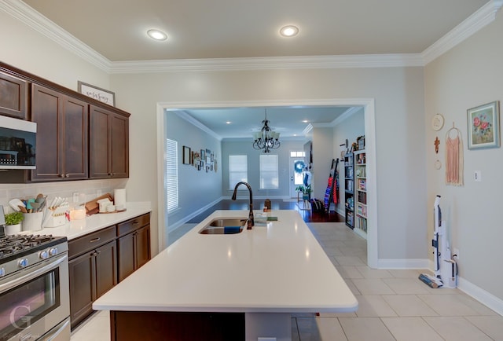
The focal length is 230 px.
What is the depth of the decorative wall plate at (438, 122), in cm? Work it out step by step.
Edge pixels: (438, 113), (438, 131)
Physical size ≈ 22.8 cm
Size in the image = 131 - 113 = 18 px
Distance from the camera = focal length · physical size / size in the image = 230 · 22.8 / 18 = 291.3 cm
